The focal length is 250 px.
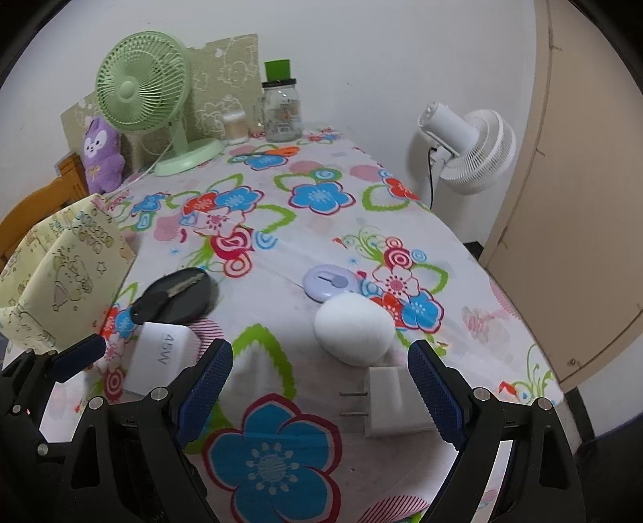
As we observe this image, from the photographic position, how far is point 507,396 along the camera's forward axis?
0.120 meters

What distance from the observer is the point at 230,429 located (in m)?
0.125

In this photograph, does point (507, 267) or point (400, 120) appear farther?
point (507, 267)

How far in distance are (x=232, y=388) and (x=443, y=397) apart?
0.418ft

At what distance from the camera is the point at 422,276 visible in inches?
8.02

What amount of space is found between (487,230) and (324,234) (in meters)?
1.225

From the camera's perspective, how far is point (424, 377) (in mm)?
92

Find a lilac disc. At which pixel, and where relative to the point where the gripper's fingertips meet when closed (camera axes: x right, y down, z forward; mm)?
[328, 284], offset (5, -30, 59)

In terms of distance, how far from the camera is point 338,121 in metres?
0.585

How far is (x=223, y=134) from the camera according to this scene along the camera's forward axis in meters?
0.531

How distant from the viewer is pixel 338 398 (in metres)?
0.140

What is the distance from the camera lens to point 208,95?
44.2 centimetres

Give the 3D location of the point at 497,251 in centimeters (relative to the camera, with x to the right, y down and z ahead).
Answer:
(92.1, -12.5, 104.1)

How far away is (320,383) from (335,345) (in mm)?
27

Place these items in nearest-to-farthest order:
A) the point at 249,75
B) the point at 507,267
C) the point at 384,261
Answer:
the point at 384,261
the point at 249,75
the point at 507,267

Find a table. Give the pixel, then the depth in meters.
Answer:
(362, 209), 0.274 meters

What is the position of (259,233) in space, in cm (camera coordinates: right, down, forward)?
(-6.2, -4.4, 25.0)

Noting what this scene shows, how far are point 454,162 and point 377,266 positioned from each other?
0.558m

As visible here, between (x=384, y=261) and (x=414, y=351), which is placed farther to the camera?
(x=384, y=261)
